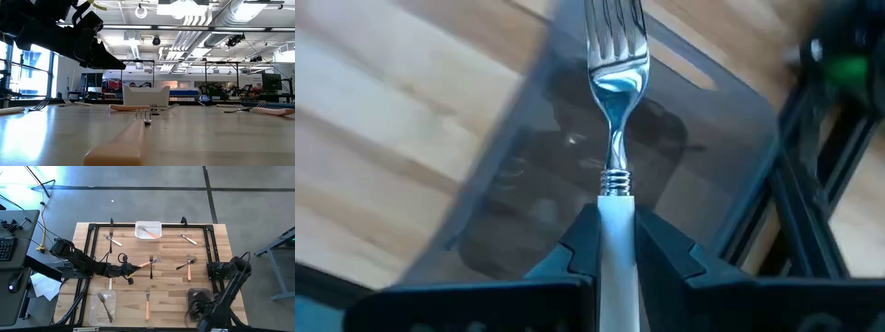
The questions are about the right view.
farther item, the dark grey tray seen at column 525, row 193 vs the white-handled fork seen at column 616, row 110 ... the dark grey tray
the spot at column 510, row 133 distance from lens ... 8.6 inches
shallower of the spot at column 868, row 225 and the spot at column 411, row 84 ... the spot at column 411, row 84
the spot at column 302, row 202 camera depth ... 7.8 inches
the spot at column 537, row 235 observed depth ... 9.1 inches
